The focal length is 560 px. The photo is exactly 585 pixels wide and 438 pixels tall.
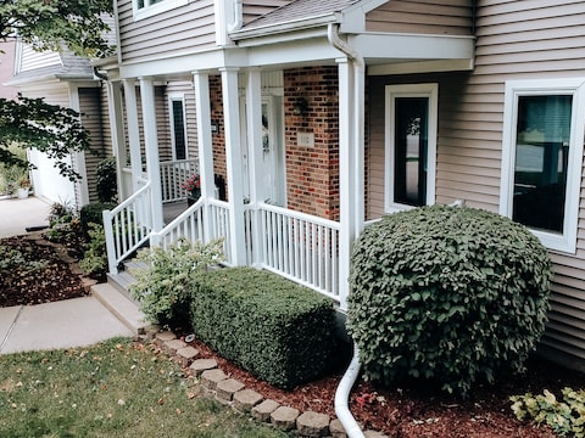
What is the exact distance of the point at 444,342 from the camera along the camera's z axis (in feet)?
15.2

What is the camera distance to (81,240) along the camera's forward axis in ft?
39.3

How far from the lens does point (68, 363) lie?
6.37m

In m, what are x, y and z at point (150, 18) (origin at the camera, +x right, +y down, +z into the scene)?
(-2.20, -3.10, 8.68)

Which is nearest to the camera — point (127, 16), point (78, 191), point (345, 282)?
point (345, 282)

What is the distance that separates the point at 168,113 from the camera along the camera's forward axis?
13.5 metres

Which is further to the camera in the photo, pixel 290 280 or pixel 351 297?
pixel 290 280

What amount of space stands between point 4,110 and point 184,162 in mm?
3594

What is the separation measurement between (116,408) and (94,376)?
81cm

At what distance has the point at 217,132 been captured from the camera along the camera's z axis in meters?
10.5

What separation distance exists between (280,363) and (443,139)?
3280mm

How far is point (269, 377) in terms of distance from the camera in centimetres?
545

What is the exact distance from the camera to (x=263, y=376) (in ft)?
18.1

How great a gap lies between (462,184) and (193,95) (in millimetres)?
7393

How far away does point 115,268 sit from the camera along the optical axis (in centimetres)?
904

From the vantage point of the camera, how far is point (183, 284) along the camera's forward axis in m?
6.84

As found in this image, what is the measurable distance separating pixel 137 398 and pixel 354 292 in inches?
93.7

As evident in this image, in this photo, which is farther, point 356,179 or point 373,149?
point 373,149

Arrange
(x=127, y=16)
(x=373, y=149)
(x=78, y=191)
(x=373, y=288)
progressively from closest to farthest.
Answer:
1. (x=373, y=288)
2. (x=373, y=149)
3. (x=127, y=16)
4. (x=78, y=191)

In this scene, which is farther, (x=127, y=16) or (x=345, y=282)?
(x=127, y=16)

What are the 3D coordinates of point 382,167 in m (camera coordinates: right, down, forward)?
(1.21, -0.70, 7.58)

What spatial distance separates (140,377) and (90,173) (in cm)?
982

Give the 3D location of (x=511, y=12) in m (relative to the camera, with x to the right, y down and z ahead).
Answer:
(2.24, -2.11, 5.73)
